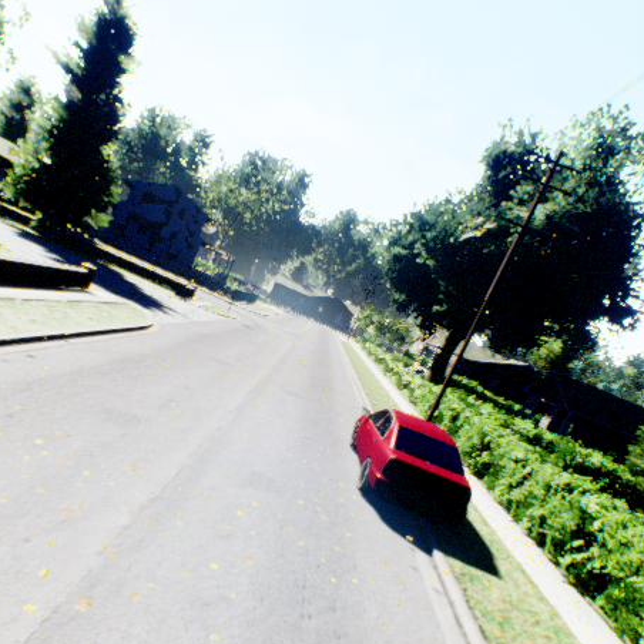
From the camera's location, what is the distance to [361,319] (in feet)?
259

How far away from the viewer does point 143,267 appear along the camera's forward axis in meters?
31.6

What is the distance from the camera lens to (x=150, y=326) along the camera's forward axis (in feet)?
52.5

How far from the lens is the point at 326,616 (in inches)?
188

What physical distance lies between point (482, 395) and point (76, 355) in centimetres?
5124

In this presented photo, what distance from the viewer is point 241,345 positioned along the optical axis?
68.7 feet

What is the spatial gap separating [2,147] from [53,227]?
35955mm

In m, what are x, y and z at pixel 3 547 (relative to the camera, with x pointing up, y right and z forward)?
(-2.02, -2.84, 3.66)

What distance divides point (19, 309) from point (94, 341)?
1.86 metres

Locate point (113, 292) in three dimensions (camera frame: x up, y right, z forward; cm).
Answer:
(124, -940, 1989)

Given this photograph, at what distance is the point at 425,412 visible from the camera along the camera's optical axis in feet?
73.6

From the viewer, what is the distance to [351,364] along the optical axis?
34938mm

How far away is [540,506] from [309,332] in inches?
1645

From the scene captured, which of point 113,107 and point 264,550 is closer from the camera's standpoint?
point 264,550

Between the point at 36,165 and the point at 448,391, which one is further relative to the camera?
the point at 36,165

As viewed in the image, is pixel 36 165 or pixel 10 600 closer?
pixel 10 600

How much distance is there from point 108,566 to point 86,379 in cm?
524

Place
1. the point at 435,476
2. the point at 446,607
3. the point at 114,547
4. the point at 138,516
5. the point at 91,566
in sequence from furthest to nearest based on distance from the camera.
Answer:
the point at 435,476 → the point at 446,607 → the point at 138,516 → the point at 114,547 → the point at 91,566

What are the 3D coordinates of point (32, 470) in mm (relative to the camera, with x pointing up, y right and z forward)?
(-1746, -3394, 4910)

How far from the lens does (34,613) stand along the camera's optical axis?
319 centimetres

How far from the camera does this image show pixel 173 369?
466 inches

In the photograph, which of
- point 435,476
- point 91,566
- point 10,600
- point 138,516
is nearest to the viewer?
point 10,600

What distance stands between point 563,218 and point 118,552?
35.5 metres
